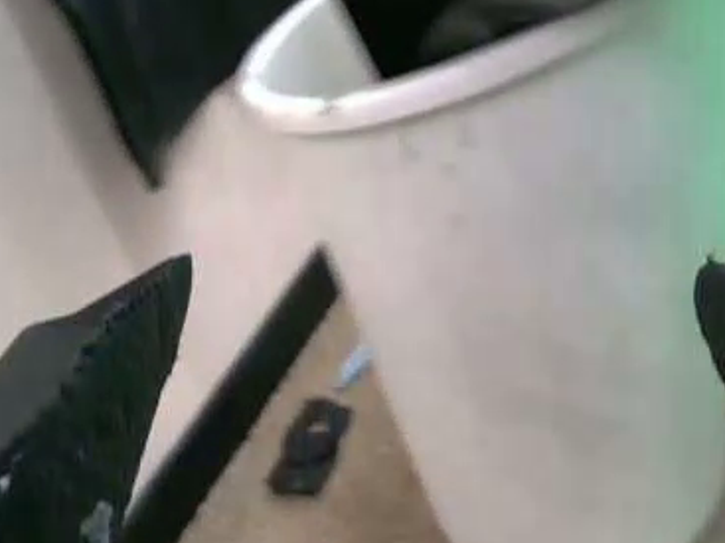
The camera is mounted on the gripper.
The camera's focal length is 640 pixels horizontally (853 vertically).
(1) Estimate the distance from the camera to the spot at pixel (567, 443).
1) 317 mm
2) 624 mm
3) 161 mm
4) 82 mm
Solution: 1
(2) Estimate the distance from the camera to the spot at pixel (111, 243).
1) 516 mm
2) 2386 mm
3) 240 mm
4) 1110 mm
Solution: 1
(3) Estimate the distance from the camera to the spot at pixel (688, 403).
1) 326 mm
2) 714 mm
Solution: 1
